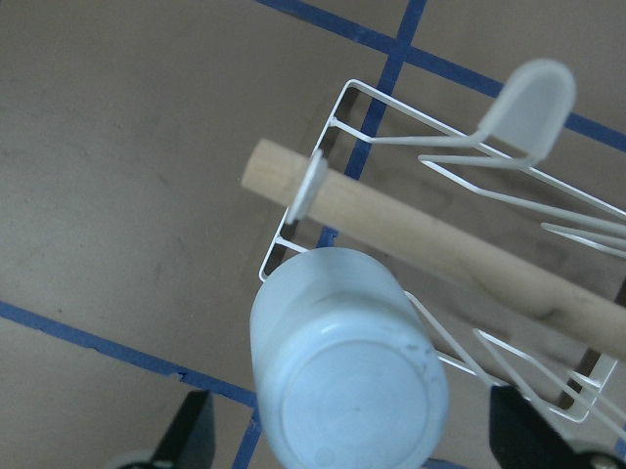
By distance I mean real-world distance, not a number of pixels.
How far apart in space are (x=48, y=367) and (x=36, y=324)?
0.030 m

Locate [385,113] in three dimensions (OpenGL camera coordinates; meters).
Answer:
(0.044, 0.075, -0.277)

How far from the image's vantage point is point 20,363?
0.968 feet

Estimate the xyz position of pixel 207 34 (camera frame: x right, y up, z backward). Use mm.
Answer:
(-64, 121, -272)

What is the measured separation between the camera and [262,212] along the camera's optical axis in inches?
11.22

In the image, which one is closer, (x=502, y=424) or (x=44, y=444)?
(x=502, y=424)

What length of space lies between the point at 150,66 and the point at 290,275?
172 millimetres

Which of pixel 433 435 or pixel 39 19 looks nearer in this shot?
pixel 433 435

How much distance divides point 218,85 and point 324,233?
11.1 centimetres

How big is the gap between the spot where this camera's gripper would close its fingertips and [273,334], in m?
0.038

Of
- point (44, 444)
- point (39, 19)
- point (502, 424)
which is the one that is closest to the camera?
point (502, 424)

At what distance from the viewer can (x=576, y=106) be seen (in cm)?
27.9

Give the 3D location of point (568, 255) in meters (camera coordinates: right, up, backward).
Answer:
(0.163, -0.012, -0.291)

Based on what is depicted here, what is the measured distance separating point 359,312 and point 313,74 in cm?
18.6

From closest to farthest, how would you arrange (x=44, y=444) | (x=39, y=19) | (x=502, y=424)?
1. (x=502, y=424)
2. (x=39, y=19)
3. (x=44, y=444)

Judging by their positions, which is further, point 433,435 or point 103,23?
point 103,23

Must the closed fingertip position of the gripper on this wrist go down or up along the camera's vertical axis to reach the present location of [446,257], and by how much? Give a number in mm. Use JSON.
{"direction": "up", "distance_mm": 53}

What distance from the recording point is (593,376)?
29.6cm

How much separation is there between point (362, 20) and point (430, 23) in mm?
41

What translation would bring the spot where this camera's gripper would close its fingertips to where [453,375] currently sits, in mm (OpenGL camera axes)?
(79, -34, -137)

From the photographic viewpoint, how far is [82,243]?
0.286 meters

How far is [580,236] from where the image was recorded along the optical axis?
0.288 metres

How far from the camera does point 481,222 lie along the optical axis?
0.943 feet

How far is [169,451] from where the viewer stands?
0.368 ft

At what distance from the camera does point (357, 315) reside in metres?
0.133

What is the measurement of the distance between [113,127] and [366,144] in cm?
15.5

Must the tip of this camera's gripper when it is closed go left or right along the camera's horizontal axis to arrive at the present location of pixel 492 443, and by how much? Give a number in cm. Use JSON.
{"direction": "right", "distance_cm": 4.5}
